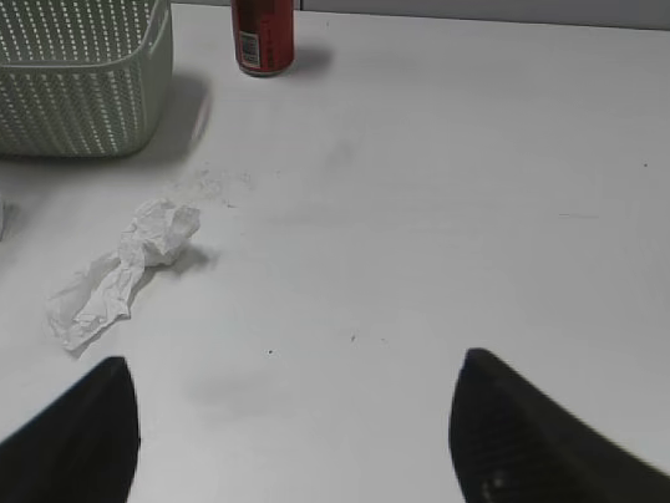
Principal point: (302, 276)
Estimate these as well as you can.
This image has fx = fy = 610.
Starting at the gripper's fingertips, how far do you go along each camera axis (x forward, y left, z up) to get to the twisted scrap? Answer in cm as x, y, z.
[29.1, 12.2, 2.7]
